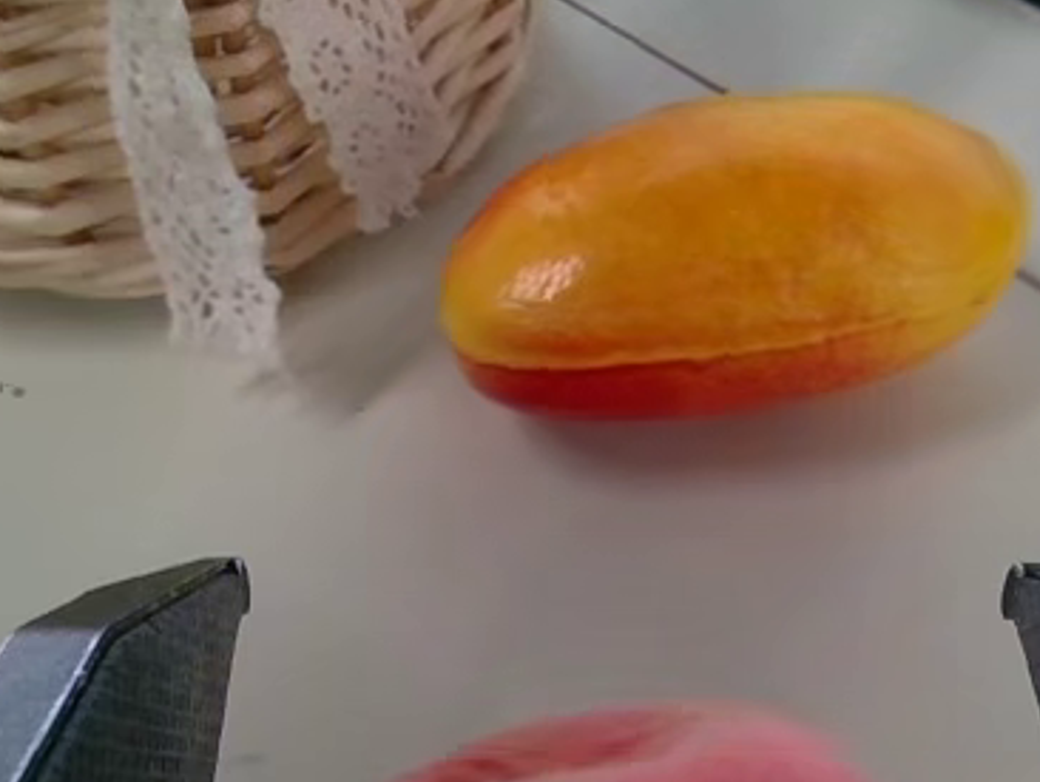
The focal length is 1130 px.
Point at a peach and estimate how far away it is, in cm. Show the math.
Position in the image: (723, 254)
Opposite edges: (445, 294), (1028, 211)
Apparent size = √((1028 − 445)² + (294 − 211)²) = 589 px
Physical size ≈ 10.7 cm
Distance from the camera = focal length × physical size ÷ apparent size = 1130 × 10.7 ÷ 589 = 20.5 cm
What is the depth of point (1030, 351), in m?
0.227
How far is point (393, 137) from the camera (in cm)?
22.3
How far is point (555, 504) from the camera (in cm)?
19.8
